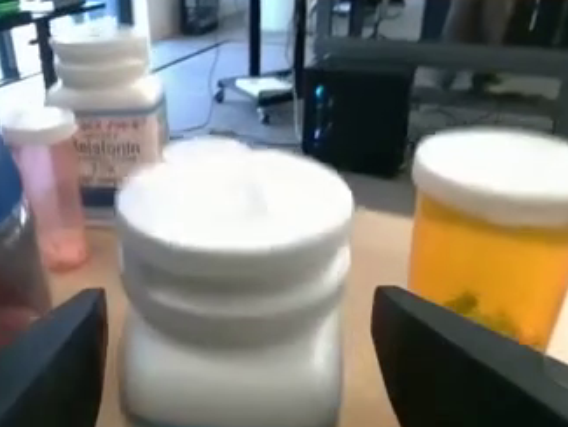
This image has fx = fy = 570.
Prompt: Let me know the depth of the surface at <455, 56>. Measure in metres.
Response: 2.62 metres

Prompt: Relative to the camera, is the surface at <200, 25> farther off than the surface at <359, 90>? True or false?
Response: true

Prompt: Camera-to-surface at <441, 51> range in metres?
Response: 2.63 metres

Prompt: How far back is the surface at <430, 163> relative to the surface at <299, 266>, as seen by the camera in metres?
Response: 0.08 metres

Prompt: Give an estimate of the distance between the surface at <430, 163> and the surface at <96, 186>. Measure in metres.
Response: 0.14 metres

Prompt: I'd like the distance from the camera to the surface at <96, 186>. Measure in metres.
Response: 0.24 metres

